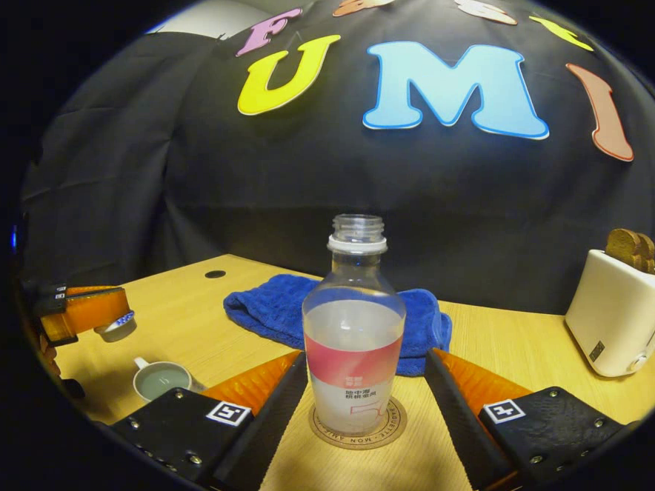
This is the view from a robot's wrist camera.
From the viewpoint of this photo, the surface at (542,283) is 29 centimetres away.
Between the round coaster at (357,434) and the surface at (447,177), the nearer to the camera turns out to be the round coaster at (357,434).
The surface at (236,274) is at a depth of 55 centimetres.
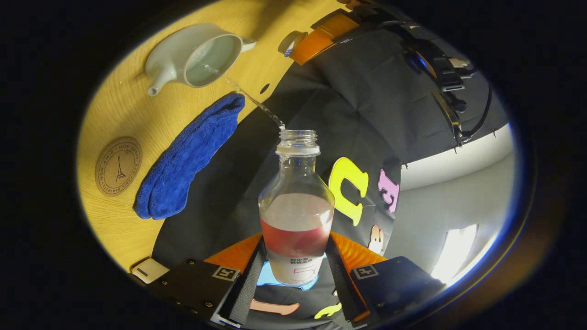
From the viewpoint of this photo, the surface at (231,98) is 25 centimetres away.
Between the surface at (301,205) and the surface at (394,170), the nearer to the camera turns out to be the surface at (301,205).
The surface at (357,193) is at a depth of 65 centimetres.
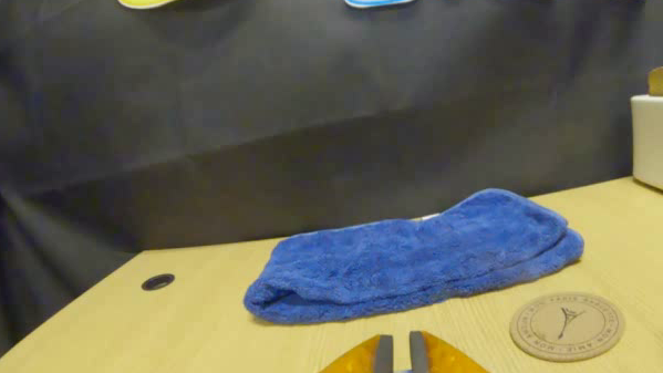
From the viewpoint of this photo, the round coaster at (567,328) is 22 centimetres away.
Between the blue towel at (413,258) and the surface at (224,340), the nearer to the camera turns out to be the surface at (224,340).
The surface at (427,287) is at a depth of 33 centimetres.
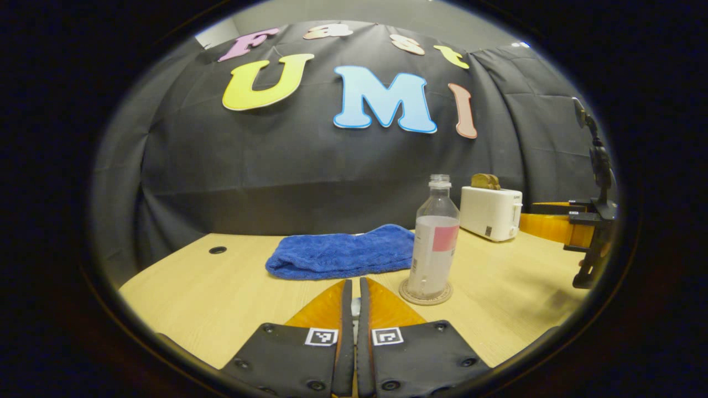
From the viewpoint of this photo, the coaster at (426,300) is 22 centimetres away.
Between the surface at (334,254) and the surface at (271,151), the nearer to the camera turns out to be the surface at (334,254).
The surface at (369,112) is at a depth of 54 centimetres.
